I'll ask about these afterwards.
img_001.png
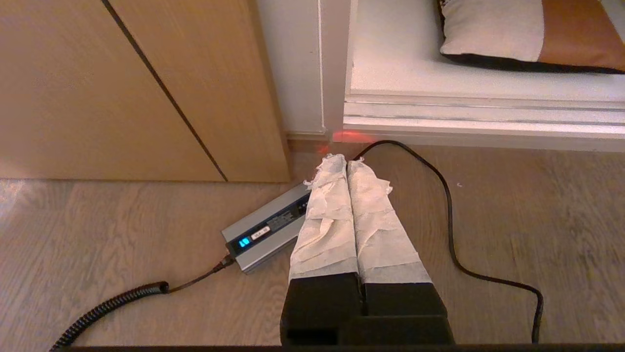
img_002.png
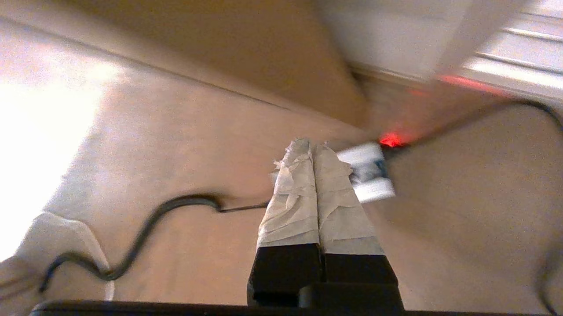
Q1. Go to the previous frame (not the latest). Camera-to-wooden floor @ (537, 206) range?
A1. Roughly 75.1 cm.

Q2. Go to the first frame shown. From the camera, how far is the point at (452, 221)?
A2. 74.4 cm from the camera.

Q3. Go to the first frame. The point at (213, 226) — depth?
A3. Roughly 76.2 cm from the viewpoint.

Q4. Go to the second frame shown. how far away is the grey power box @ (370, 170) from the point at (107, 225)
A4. roughly 80.5 cm

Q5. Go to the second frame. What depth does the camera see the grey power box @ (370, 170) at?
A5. I'd estimate 53.5 cm.

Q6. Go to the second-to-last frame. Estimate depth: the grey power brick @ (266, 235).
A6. I'd say 69.4 cm.

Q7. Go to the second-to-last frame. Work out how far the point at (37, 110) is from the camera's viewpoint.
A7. Approximately 54.6 cm.

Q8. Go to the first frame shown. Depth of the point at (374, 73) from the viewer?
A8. Depth: 83.6 cm.

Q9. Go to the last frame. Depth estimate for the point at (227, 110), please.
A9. Looks like 68.6 cm.

